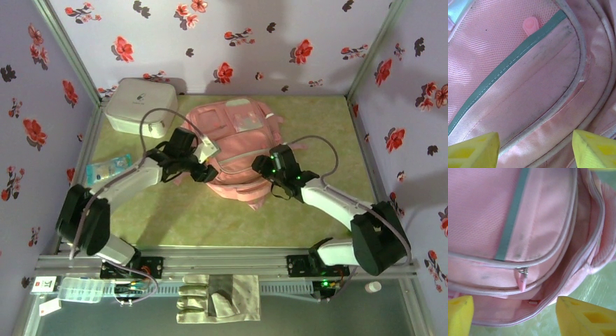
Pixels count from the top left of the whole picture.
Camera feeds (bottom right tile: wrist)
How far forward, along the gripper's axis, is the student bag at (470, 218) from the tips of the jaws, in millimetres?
61 mm

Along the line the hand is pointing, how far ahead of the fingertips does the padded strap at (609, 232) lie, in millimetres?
102 mm

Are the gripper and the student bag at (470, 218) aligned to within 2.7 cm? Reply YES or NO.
NO

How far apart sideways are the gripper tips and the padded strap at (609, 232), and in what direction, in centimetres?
right by 12.2 cm

